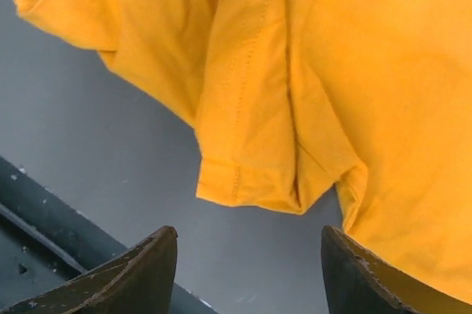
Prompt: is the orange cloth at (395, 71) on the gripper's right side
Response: yes

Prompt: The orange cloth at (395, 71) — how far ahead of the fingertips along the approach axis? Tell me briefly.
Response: 8.2 centimetres.

